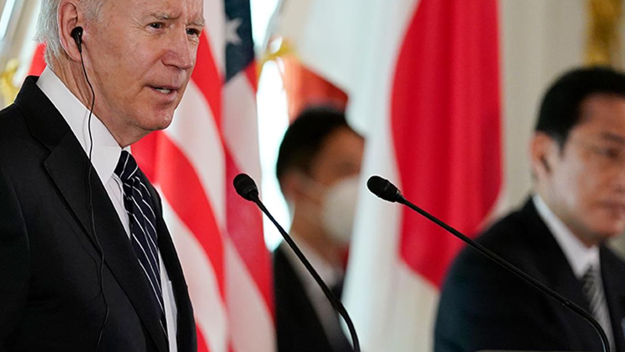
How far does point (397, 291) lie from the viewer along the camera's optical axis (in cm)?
858

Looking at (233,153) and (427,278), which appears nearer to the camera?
(233,153)

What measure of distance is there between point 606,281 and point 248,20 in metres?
1.37

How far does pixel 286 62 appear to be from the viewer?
9443mm

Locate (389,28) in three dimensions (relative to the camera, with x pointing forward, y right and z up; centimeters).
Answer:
(878, 26, 51)

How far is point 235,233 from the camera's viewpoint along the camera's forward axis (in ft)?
24.1

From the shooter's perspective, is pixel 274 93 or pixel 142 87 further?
pixel 274 93

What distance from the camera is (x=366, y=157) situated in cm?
864

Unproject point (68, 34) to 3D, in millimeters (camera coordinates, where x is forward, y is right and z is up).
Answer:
(4185, -400, 232)

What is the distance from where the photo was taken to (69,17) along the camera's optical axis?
4189mm

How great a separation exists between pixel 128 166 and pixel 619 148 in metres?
3.88

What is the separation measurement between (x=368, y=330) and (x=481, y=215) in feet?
2.30

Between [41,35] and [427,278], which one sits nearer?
[41,35]

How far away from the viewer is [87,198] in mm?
3955

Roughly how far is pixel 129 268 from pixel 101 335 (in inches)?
7.2

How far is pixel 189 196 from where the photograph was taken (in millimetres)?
6799

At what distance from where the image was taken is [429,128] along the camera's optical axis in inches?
345

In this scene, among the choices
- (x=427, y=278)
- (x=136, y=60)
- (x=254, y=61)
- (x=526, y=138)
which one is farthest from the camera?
(x=526, y=138)

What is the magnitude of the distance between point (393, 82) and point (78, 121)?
464 centimetres

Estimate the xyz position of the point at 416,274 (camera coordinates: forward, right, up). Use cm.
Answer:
(865, 35, -33)

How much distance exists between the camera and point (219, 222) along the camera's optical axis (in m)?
6.90

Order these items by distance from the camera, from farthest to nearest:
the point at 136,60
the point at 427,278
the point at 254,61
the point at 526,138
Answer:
the point at 526,138 > the point at 427,278 > the point at 254,61 > the point at 136,60

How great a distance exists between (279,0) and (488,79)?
117 centimetres
